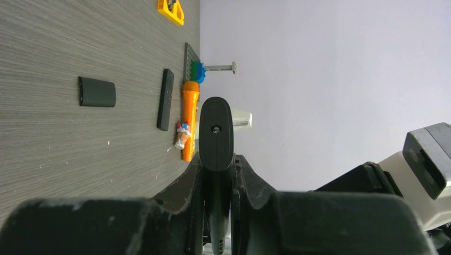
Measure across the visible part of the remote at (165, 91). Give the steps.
True span ≈ 15.1 cm
Opposite edges: (162, 130), (168, 69)
Span in the image = √((168 - 162)² + (130 - 69)²) = 61 px
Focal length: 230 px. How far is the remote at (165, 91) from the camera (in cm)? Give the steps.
Depth = focal length × true span / span in the image = 230 × 15.1 / 61 = 56.9 cm
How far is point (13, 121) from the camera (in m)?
0.225
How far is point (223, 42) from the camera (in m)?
0.886
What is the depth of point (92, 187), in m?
0.331
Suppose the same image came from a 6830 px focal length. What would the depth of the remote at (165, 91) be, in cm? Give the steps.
Depth = focal length × true span / span in the image = 6830 × 15.1 / 61 = 1690.7 cm
